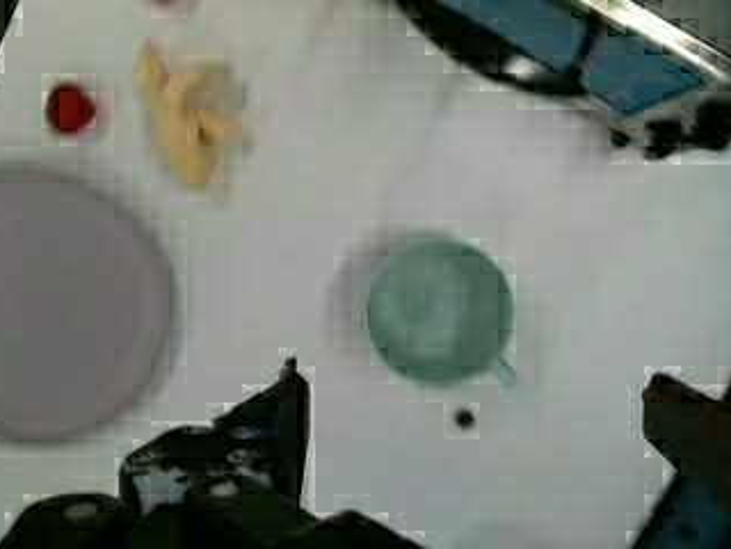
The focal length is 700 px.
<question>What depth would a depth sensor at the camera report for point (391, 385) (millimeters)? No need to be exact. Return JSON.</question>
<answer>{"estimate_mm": 572}</answer>
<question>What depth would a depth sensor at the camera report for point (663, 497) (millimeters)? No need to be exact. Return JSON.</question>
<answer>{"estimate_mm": 577}</answer>
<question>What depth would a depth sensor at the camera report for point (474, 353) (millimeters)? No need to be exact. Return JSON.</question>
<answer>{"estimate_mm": 565}</answer>
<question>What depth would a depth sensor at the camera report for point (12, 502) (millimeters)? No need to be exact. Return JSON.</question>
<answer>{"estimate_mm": 552}</answer>
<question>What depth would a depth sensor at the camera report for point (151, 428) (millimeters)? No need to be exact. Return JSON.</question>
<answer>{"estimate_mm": 560}</answer>
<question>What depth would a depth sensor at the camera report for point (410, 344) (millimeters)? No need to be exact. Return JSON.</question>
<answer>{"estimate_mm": 565}</answer>
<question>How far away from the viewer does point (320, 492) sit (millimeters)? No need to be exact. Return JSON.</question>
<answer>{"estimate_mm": 564}</answer>
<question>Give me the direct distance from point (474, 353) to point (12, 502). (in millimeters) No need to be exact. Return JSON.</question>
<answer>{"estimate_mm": 385}</answer>
